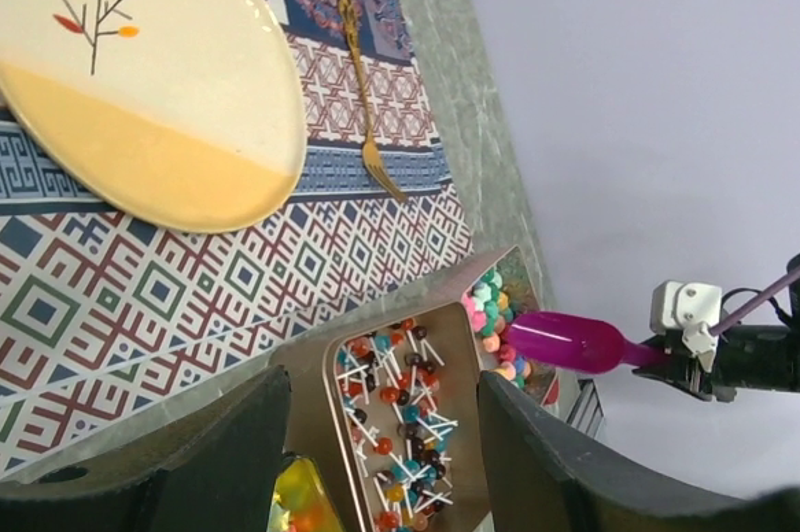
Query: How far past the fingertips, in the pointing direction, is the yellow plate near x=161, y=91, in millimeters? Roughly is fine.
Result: 215
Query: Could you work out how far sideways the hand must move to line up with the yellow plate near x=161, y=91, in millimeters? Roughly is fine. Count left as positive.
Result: 138
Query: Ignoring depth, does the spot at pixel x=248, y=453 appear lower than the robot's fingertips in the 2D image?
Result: yes
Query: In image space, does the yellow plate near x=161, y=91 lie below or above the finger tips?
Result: above
